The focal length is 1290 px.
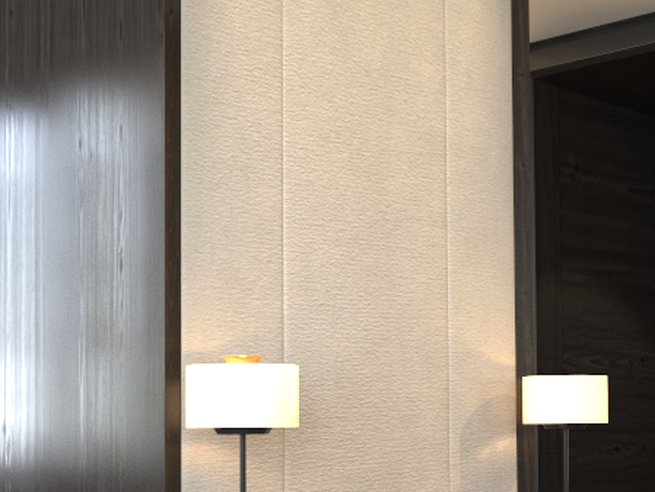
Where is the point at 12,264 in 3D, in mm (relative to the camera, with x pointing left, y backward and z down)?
(1242, -5237, 81)

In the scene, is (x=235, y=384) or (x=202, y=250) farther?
(x=202, y=250)

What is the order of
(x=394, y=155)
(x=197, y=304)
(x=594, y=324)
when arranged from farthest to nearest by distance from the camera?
(x=594, y=324) > (x=394, y=155) > (x=197, y=304)

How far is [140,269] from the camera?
4.63m

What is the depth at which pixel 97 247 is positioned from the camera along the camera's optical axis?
4829 mm

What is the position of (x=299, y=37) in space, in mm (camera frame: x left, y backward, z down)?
(103, -5131, -805)

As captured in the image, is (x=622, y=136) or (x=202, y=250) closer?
(x=202, y=250)

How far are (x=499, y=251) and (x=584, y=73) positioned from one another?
227 inches

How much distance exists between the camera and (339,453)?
5.05 meters

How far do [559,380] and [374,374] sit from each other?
0.85 meters

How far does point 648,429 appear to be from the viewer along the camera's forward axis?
12245mm

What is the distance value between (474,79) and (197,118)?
5.35 feet

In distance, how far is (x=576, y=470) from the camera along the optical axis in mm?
11358

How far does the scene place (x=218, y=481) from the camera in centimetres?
461

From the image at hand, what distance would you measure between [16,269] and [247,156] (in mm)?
1072

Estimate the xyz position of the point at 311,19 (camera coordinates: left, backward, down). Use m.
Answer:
(0.06, -5.18, -0.88)

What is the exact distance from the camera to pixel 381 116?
5.41m

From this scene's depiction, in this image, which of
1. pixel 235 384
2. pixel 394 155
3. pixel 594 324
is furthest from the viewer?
pixel 594 324

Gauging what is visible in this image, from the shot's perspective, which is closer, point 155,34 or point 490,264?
point 155,34

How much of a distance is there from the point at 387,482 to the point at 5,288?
5.63ft

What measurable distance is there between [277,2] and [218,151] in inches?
27.0

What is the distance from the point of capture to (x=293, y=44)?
5.10m

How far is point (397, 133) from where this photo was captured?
5472 millimetres
